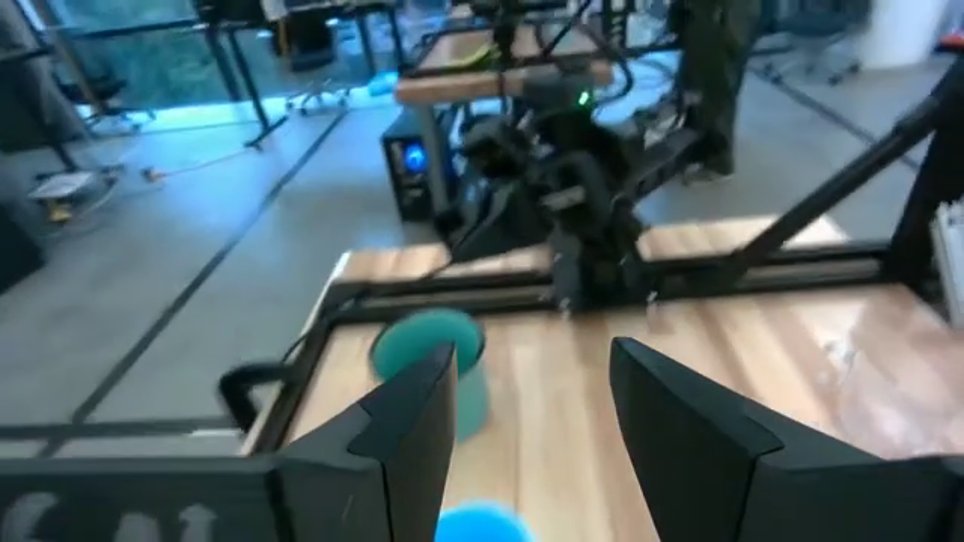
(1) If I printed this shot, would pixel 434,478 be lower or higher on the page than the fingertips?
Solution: In the shot, pixel 434,478 appears lower than the fingertips.
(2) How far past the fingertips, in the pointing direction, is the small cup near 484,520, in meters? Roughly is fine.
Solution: 0.16 m in the pointing direction.
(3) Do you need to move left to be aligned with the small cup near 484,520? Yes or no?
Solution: Yes
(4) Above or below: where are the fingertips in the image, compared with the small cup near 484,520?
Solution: The fingertips appear above the small cup near 484,520 in the image.
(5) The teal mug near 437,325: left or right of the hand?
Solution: Pretty sure it's left.
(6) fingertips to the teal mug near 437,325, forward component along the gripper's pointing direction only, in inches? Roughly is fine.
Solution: 14 in ahead.
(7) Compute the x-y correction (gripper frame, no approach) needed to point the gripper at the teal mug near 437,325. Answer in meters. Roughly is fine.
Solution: It's 0.06 m left and 0.16 m down in the gripper's frame.
